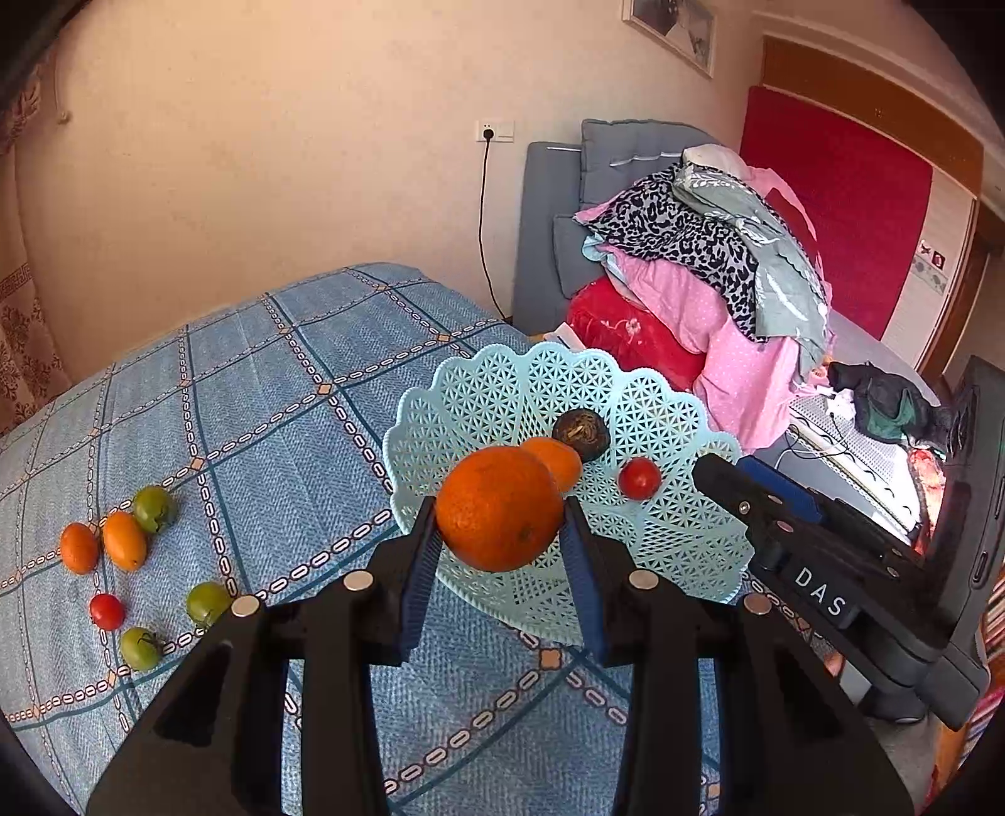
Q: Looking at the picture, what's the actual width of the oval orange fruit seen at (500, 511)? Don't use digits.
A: four centimetres
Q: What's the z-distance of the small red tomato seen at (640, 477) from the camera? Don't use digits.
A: twenty-three centimetres
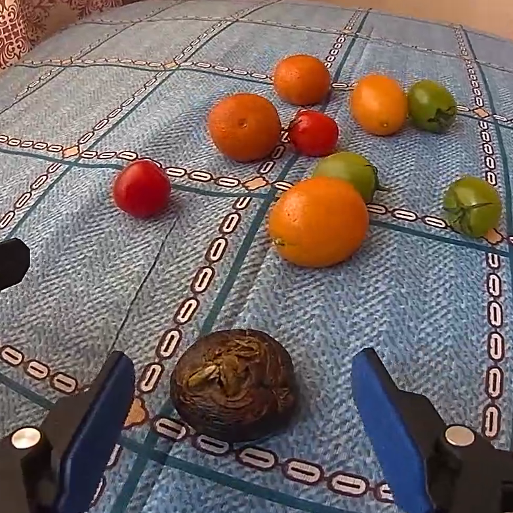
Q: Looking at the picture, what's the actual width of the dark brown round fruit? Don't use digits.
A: four centimetres
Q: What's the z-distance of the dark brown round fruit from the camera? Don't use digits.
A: twelve centimetres
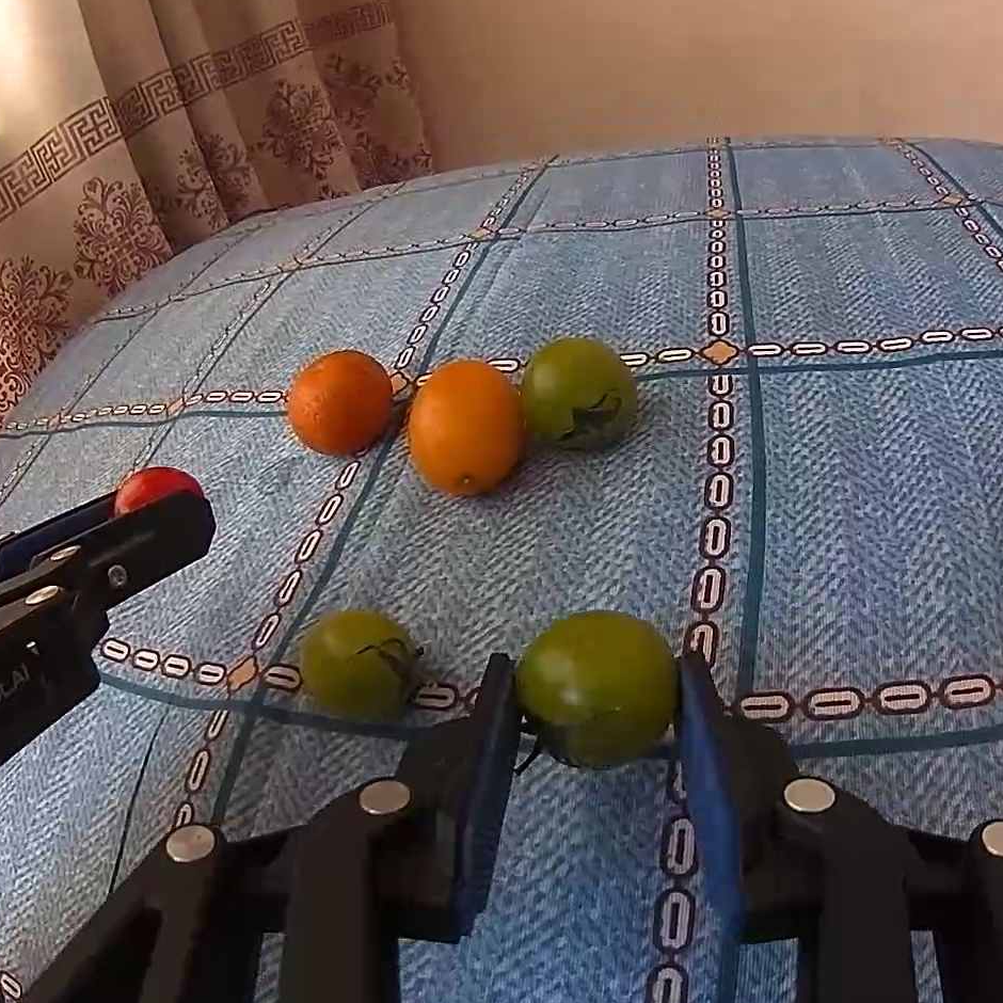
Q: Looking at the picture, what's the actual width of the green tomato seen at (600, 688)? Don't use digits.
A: three centimetres
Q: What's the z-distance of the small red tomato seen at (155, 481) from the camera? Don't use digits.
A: fifteen centimetres
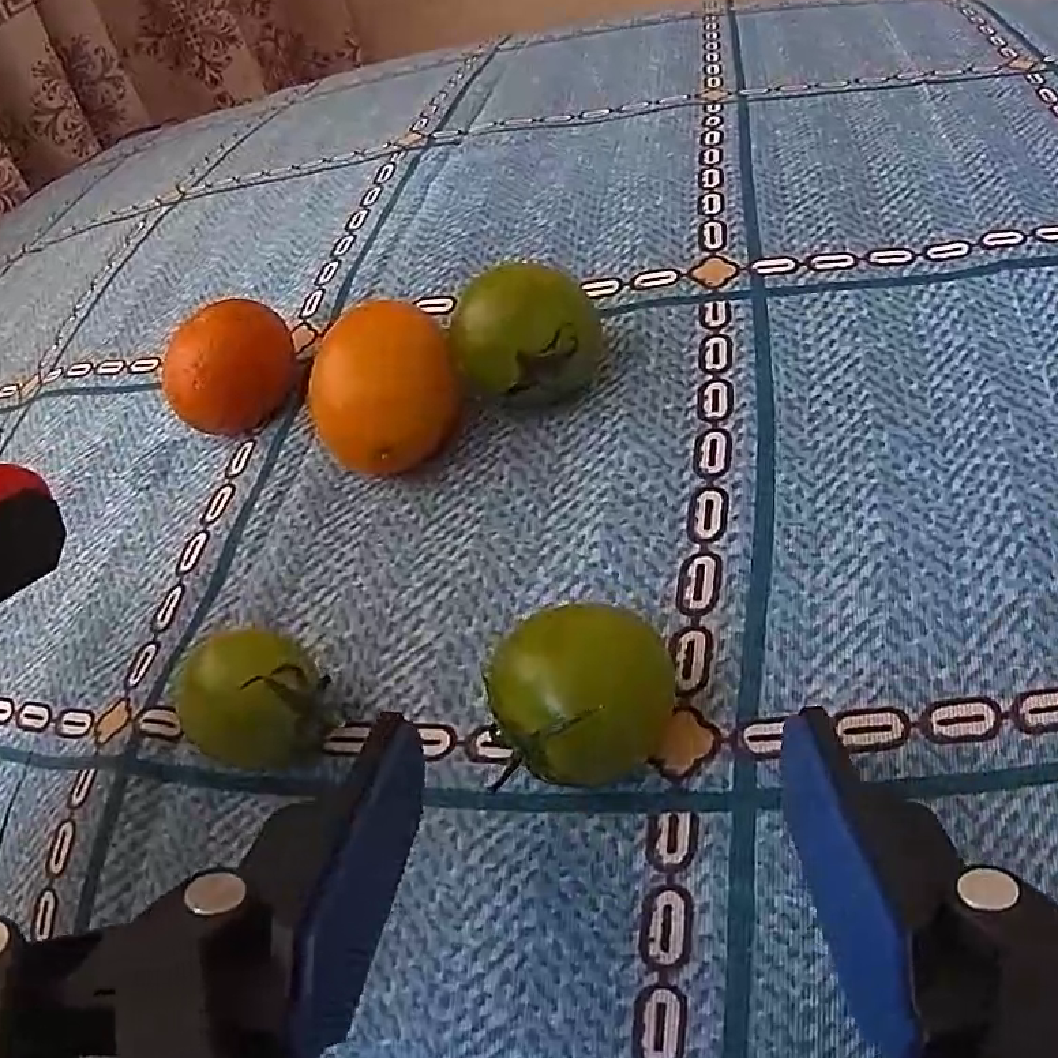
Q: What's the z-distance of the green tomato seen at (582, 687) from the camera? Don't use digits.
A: twelve centimetres
